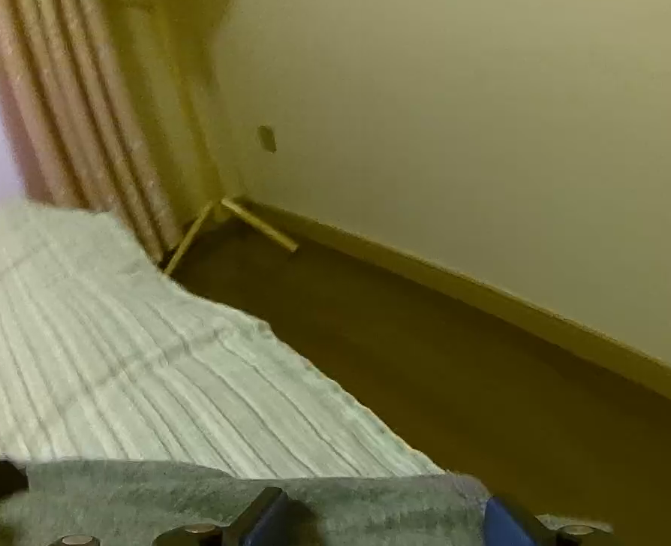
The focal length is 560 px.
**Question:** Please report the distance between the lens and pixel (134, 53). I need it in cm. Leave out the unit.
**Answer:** 143.7

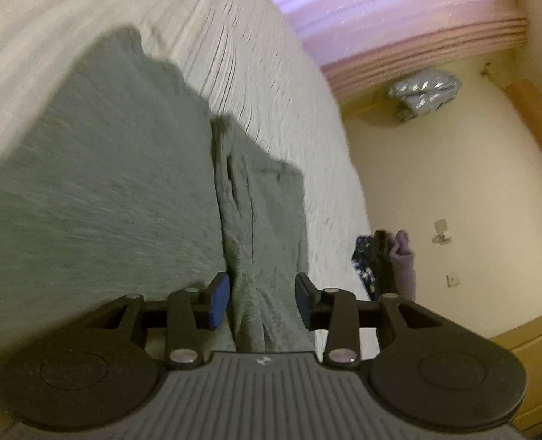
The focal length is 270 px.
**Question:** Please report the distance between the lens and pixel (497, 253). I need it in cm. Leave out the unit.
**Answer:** 137.5

